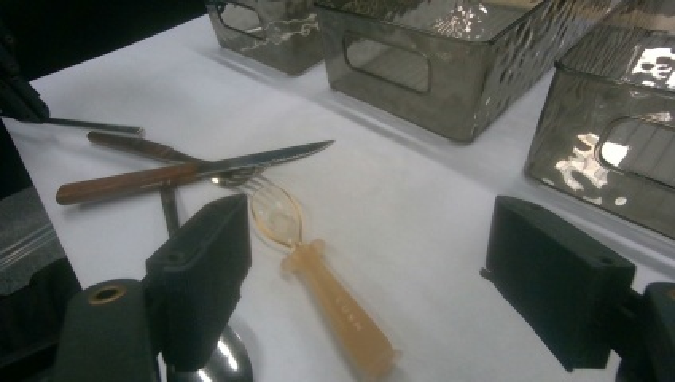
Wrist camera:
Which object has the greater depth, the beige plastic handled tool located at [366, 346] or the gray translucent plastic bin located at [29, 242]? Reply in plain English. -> The gray translucent plastic bin is farther.
